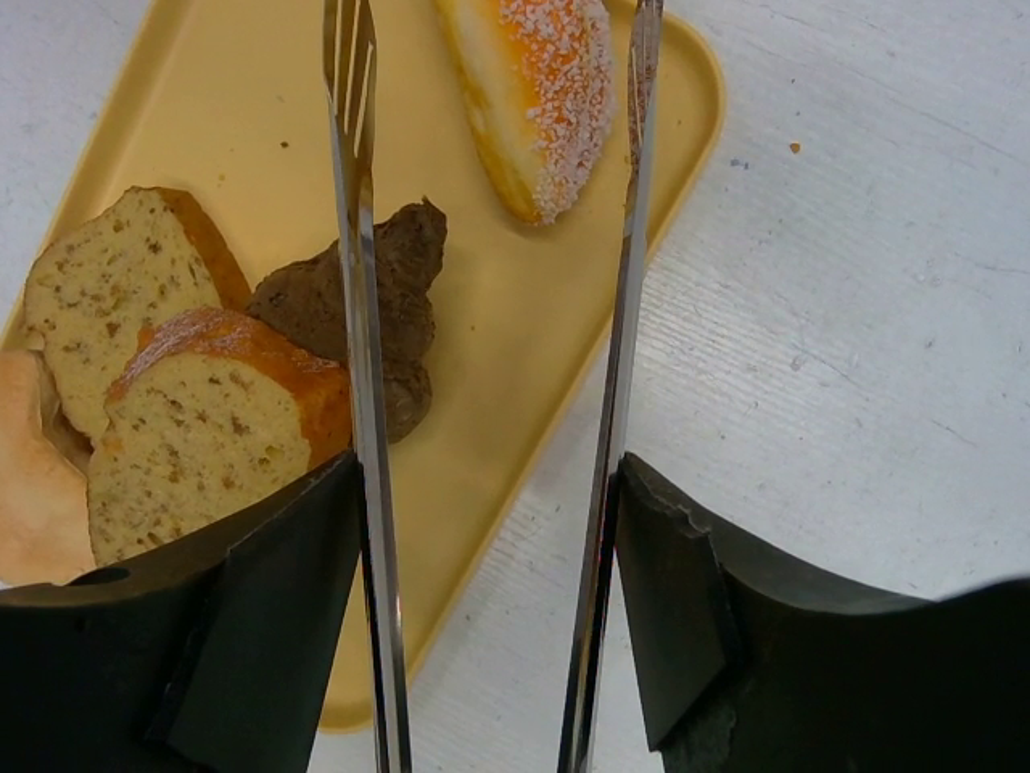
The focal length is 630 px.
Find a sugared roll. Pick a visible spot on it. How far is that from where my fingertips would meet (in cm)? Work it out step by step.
Where the fingertips would meet: at (488, 466), depth ≈ 14.9 cm
Sugared roll: at (539, 89), depth ≈ 18.7 cm
Ahead = object depth - fingertip depth = 18.7 - 14.9 = 3.8 cm
Right of the fingertips ≈ 1.4 cm
Down from the fingertips ≈ -10.8 cm
Distance = √(ahead² + right² + down²) = √(3.8² + 1.4² + (-10.8)²) = 11.5 cm
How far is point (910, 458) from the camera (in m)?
0.23
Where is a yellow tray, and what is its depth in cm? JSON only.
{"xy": [210, 99], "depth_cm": 25.7}
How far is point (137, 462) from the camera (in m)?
0.20
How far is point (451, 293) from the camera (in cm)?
24.9
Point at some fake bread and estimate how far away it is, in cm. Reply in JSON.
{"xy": [192, 435], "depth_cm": 19.3}
